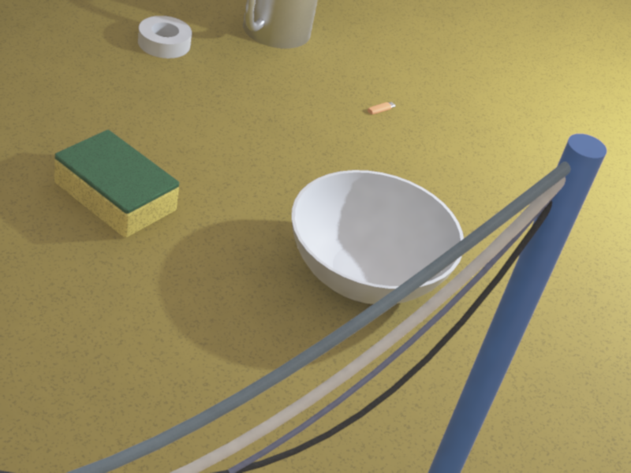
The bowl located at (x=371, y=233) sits 1021 mm from the camera.
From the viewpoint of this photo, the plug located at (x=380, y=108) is 1192 mm away.
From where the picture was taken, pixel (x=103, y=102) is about 1116 mm away.
